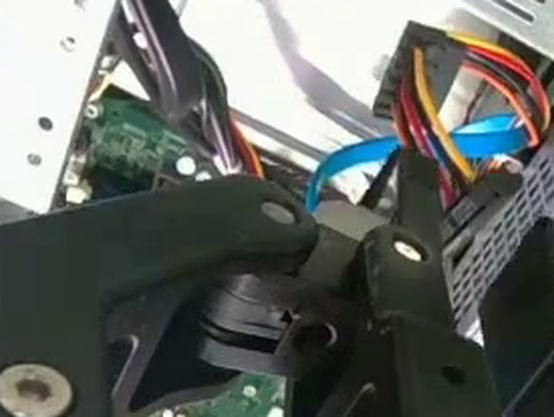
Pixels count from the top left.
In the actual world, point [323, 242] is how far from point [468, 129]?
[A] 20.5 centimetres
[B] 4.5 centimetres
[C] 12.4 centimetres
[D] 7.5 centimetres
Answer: [C] 12.4 centimetres
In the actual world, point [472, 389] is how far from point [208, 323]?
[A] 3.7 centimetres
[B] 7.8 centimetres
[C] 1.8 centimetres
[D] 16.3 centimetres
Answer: [A] 3.7 centimetres
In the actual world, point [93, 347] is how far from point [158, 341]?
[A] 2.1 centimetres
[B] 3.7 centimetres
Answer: [A] 2.1 centimetres
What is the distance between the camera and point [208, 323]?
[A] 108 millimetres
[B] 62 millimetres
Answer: [A] 108 millimetres
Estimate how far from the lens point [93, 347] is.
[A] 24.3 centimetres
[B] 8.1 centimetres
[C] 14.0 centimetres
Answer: [B] 8.1 centimetres
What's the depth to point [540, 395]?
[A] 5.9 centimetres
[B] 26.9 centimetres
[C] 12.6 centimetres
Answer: [C] 12.6 centimetres
